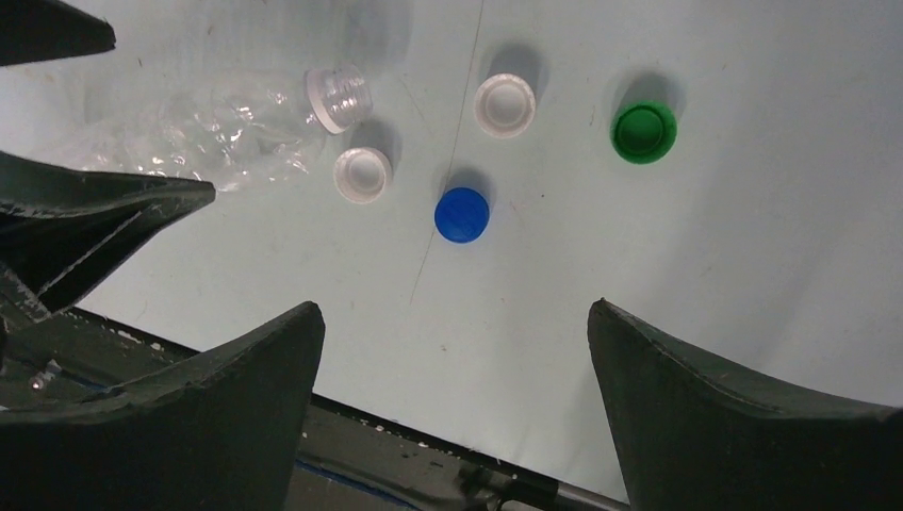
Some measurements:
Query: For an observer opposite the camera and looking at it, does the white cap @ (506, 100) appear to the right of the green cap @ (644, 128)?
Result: yes
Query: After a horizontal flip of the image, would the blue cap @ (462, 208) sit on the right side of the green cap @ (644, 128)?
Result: yes
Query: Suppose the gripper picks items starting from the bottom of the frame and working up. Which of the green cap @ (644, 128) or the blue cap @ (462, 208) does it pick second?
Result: the green cap
